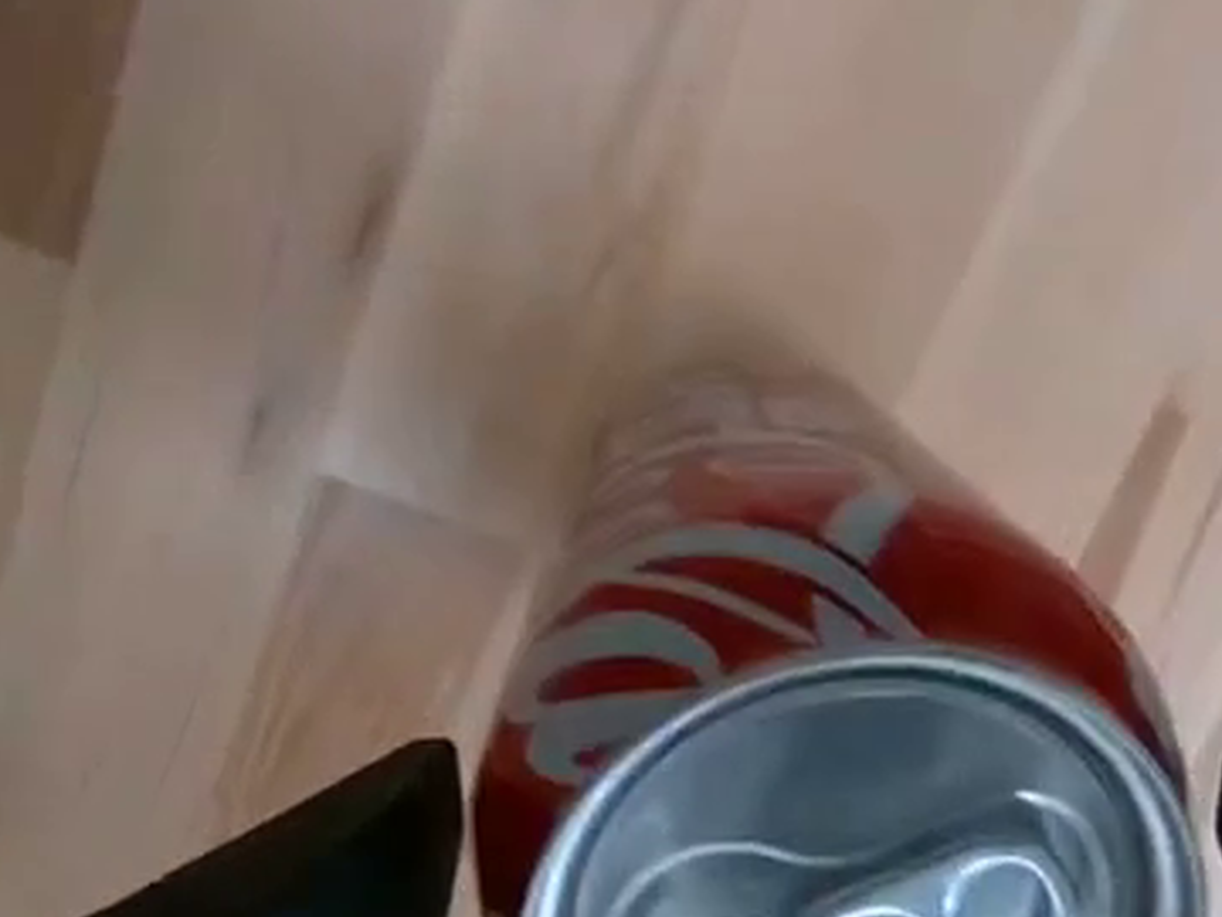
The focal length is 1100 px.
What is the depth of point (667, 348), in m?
0.188
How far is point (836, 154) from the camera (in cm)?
18.1
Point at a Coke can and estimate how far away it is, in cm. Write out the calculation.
Location: (846, 888)
Edge pixels: (476, 789), (1182, 789)
Size in pixels = 1182 − 476 = 706 px
Physical size ≈ 6.0 cm
Distance from the camera = focal length × physical size ÷ size in pixels = 1100 × 6.0 ÷ 706 = 9.3 cm
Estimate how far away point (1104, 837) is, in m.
0.092
